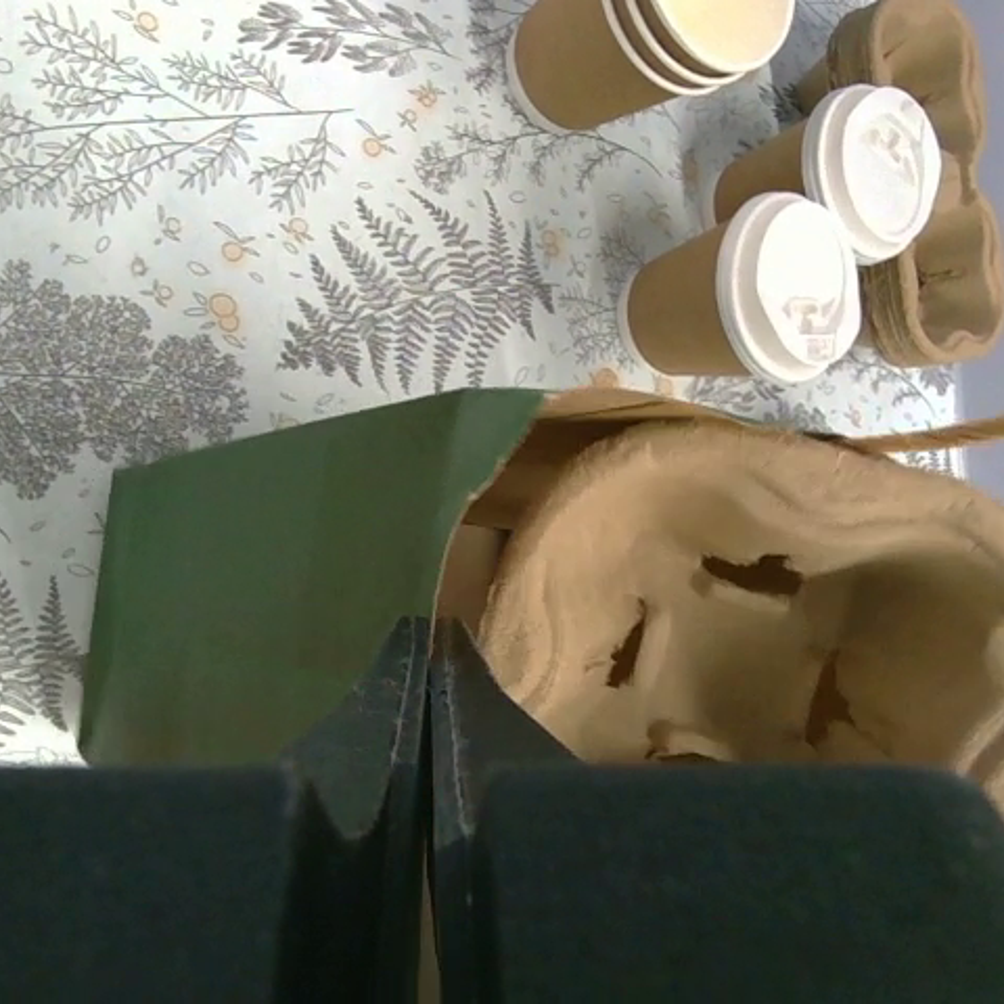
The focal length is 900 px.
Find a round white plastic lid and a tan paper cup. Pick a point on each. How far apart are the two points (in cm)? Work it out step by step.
Round white plastic lid: pixel (871, 151), depth ≈ 45.1 cm
Tan paper cup: pixel (735, 308), depth ≈ 41.0 cm
Offset across the image ≈ 12.1 cm
Depth offset = 45.1 − 41.0 = 4.1 cm
Total distance = √(offset across the image² + depth offset²) = √(12.1² + 4.1²) = 12.8 cm
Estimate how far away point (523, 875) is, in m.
0.03
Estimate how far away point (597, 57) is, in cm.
39.6
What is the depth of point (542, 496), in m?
0.17
